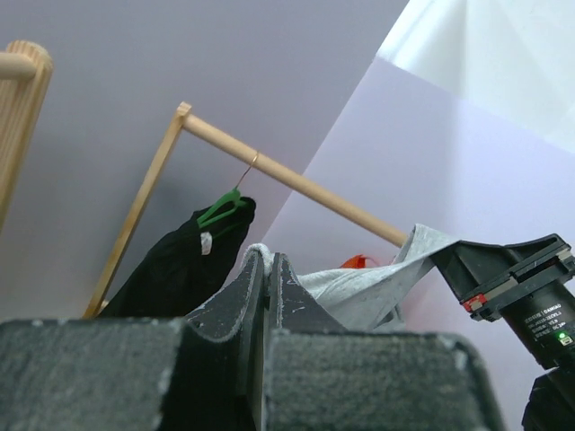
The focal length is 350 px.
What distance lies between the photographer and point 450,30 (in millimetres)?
881

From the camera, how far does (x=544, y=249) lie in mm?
302

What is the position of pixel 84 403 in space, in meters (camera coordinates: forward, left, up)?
(0.029, 0.017, -0.016)

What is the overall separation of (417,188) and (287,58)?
42.6 cm

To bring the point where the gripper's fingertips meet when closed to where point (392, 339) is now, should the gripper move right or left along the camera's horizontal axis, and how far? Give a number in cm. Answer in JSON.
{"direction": "right", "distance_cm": 1.6}

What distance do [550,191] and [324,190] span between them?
1.459 feet

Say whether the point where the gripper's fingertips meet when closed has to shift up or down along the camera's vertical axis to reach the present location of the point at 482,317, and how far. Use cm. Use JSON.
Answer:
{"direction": "down", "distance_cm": 7.1}

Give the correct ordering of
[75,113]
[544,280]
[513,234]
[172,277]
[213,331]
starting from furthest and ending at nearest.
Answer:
1. [513,234]
2. [75,113]
3. [172,277]
4. [544,280]
5. [213,331]

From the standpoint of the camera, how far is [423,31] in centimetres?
92.1

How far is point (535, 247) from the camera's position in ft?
1.02

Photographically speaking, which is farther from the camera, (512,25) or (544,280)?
(512,25)

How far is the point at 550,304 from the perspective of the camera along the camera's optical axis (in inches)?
11.29

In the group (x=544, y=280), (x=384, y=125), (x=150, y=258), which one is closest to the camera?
(x=544, y=280)

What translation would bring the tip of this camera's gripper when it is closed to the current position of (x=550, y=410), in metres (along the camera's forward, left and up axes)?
(0.162, -0.242, -0.155)

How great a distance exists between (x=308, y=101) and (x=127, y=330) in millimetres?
932

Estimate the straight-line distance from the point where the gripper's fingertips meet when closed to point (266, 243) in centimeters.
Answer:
97.1

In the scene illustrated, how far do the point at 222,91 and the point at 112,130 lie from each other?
0.23m

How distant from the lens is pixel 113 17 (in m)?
0.54

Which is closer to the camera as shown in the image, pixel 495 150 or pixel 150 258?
pixel 150 258

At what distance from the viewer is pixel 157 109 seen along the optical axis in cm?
67.2

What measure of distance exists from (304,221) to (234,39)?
52.2 cm

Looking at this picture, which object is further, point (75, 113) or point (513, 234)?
point (513, 234)

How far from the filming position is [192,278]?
1.986ft

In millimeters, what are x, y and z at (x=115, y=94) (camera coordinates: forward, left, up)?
(609, 298, 215)

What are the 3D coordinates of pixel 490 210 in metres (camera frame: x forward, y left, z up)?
(0.733, -0.430, 0.015)

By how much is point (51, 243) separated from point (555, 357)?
0.80 meters

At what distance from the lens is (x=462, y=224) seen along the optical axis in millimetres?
766
